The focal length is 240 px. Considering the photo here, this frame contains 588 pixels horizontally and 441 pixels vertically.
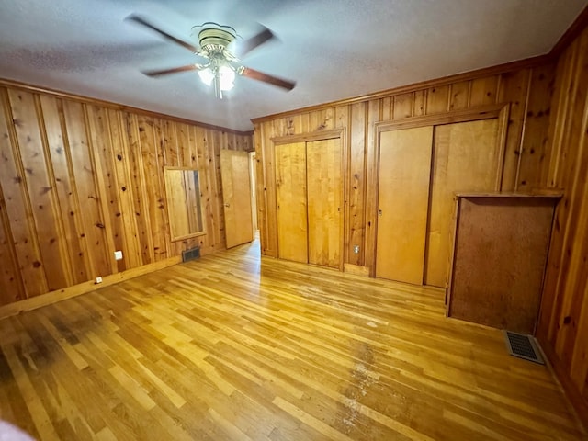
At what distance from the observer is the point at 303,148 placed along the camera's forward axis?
3.62 meters

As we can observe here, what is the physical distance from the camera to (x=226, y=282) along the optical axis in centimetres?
322

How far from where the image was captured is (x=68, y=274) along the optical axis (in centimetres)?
290

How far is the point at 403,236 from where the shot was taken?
304cm

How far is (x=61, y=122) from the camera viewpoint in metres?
2.75

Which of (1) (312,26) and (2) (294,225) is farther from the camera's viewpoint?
(2) (294,225)

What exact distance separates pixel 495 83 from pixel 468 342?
2501 millimetres

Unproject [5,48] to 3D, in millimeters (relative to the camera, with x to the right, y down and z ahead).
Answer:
(-2215, -1320, 1810)

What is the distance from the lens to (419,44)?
1873mm

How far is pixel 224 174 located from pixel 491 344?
4.49m

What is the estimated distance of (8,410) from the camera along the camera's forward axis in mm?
1452

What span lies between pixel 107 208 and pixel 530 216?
4.63m

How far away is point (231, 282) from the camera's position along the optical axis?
321 cm

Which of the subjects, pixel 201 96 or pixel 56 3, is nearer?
pixel 56 3

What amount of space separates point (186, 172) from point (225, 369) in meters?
3.34

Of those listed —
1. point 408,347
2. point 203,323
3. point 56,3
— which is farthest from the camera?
point 203,323

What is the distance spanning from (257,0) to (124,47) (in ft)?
3.93

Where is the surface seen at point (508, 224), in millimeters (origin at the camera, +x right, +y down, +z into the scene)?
(1826, 35, 2010)

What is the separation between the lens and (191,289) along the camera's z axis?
9.91ft

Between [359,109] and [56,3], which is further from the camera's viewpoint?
[359,109]

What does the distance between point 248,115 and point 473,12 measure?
2.96 m

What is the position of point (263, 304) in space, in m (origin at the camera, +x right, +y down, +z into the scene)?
(-0.34, 0.94, 2.64)

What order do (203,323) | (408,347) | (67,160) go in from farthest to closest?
1. (67,160)
2. (203,323)
3. (408,347)
